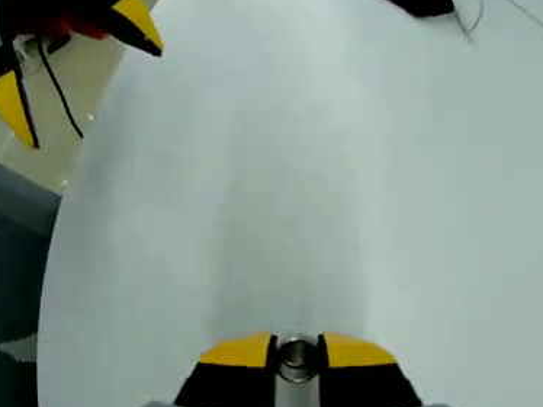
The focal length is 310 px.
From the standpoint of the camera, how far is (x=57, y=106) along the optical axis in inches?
64.64

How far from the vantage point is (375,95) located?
23.7cm

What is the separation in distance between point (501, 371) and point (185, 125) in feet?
1.00

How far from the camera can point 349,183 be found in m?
0.20

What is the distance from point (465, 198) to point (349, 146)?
0.10 meters

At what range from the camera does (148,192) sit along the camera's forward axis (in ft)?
0.75

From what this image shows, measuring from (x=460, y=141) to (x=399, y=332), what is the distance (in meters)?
0.15

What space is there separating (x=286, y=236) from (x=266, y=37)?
0.22 m

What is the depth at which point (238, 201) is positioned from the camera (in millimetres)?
212

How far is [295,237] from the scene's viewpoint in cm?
19.5

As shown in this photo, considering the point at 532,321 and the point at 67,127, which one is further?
the point at 67,127

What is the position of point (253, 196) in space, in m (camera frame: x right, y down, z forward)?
(-0.013, -0.004, 0.212)

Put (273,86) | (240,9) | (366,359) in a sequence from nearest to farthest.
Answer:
(366,359) < (273,86) < (240,9)

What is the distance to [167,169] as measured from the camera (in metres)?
0.23

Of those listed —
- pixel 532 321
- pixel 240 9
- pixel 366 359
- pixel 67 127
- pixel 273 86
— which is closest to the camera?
pixel 366 359

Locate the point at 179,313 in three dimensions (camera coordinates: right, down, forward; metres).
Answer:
(-0.061, 0.071, 0.184)

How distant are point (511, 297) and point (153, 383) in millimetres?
244

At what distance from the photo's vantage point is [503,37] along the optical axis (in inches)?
10.14

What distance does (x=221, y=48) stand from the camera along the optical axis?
0.29m

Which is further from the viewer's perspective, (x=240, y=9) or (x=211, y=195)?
(x=240, y=9)

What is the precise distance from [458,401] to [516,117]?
0.802 feet

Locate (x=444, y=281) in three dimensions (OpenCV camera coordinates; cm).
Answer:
(10.8, 5.0, 16.6)
